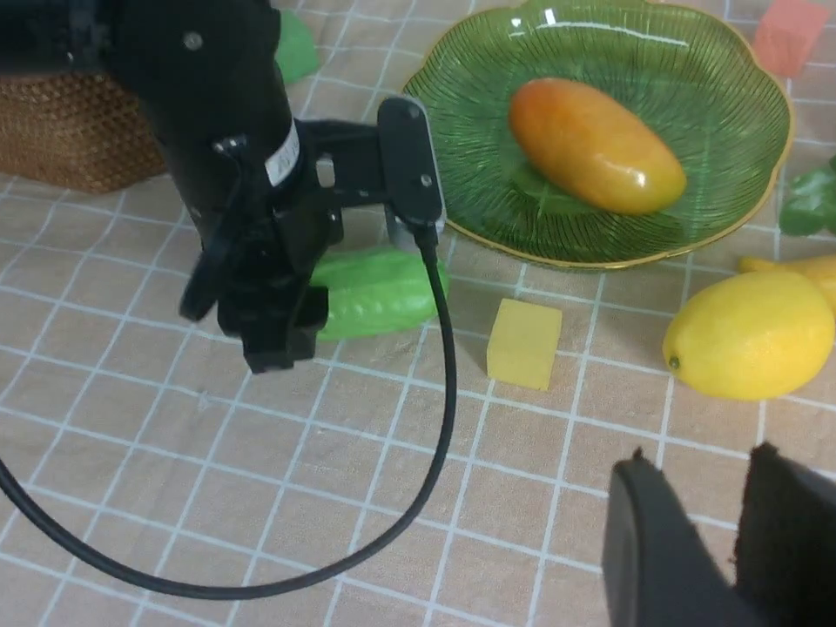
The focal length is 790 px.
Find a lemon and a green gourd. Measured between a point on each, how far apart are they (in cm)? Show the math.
Lemon: pixel (752, 329), depth: about 39.0 cm
Green gourd: pixel (377, 279), depth: about 43.8 cm
Offset across the image: about 18.7 cm
Depth offset = 43.8 - 39.0 = 4.8 cm
Straight-line distance = sqrt(offset across the image^2 + depth offset^2) = sqrt(18.7^2 + 4.8^2) = 19.3 cm
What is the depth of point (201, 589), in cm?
40.2
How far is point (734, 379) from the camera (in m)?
0.40
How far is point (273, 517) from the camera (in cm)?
43.3
